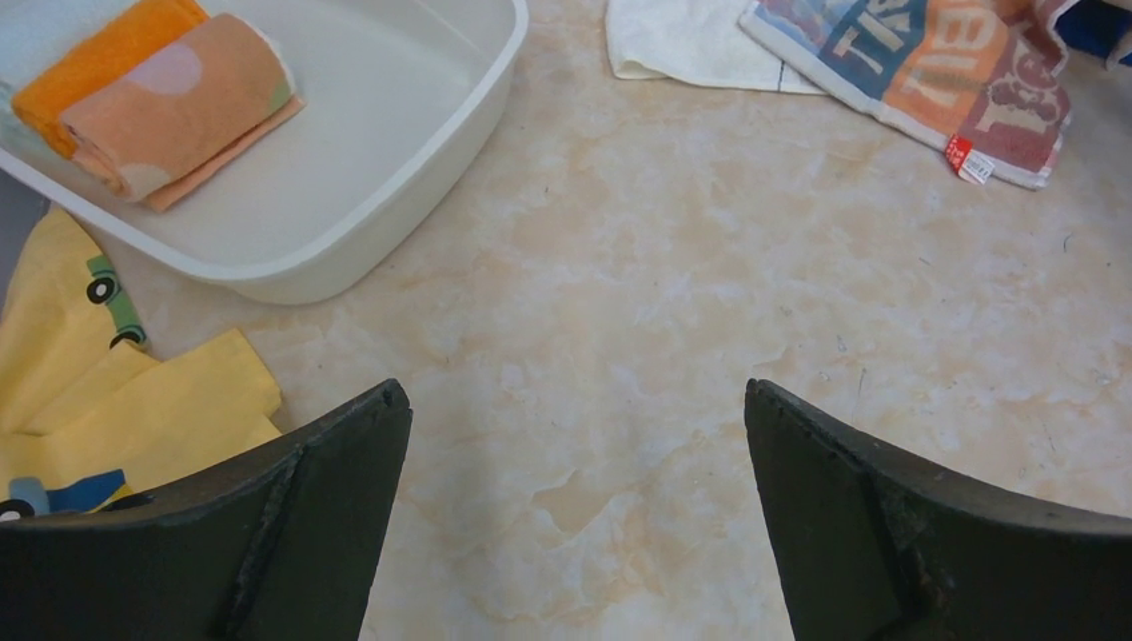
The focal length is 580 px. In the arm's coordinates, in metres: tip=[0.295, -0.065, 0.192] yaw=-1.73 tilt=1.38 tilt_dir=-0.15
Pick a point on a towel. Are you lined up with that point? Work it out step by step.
Towel: at (119, 421)
Where the gripper would land if lowered vertically: (579, 520)
Error right in the picture ≈ -0.259 m
Error up in the picture ≈ 0.050 m
Picture right, in the arm's axes = (cos(yaw), sin(yaw)) = (cos(-1.73), sin(-1.73)) = (-0.159, -0.987)
Picture up, in the arm's axes = (-sin(yaw), cos(yaw)) = (0.987, -0.159)
Move = error right × picture right + error up × picture up = -0.259 × (-0.159, -0.987) + 0.050 × (0.987, -0.159) = (0.091, 0.248) m
Target = tip + move = (0.295, -0.065) + (0.091, 0.248) = (0.386, 0.183) m
Distance to move = √(0.091² + 0.248²) = 0.264 m
Lined up (within 0.02 m)? 0.264 ≥ 0.02, so no
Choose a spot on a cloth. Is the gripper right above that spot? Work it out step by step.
Cloth: at (151, 126)
Where the gripper would land if lowered vertically: (579, 520)
Error right in the picture ≈ -0.258 m
Error up in the picture ≈ 0.214 m
Picture right, in the arm's axes = (cos(yaw), sin(yaw)) = (cos(-1.73), sin(-1.73)) = (-0.159, -0.987)
Picture up, in the arm's axes = (-sin(yaw), cos(yaw)) = (0.987, -0.159)
Move = error right × picture right + error up × picture up = -0.258 × (-0.159, -0.987) + 0.214 × (0.987, -0.159) = (0.252, 0.221) m
Target = tip + move = (0.295, -0.065) + (0.252, 0.221) = (0.547, 0.156) m
Distance to move = √(0.252² + 0.221²) = 0.335 m
Lined up (within 0.02 m)? 0.335 ≥ 0.02, so no
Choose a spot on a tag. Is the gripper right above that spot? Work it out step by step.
Tag: at (972, 166)
Where the gripper would land if lowered vertically: (579, 520)
Error right in the picture ≈ 0.283 m
Error up in the picture ≈ 0.242 m
Picture right, in the arm's axes = (cos(yaw), sin(yaw)) = (cos(-1.73), sin(-1.73)) = (-0.159, -0.987)
Picture up, in the arm's axes = (-sin(yaw), cos(yaw)) = (0.987, -0.159)
Move = error right × picture right + error up × picture up = 0.283 × (-0.159, -0.987) + 0.242 × (0.987, -0.159) = (0.194, -0.318) m
Target = tip + move = (0.295, -0.065) + (0.194, -0.318) = (0.489, -0.383) m
Distance to move = √(0.194² + (-0.318)²) = 0.373 m
Lined up (within 0.02 m)? 0.373 ≥ 0.02, so no
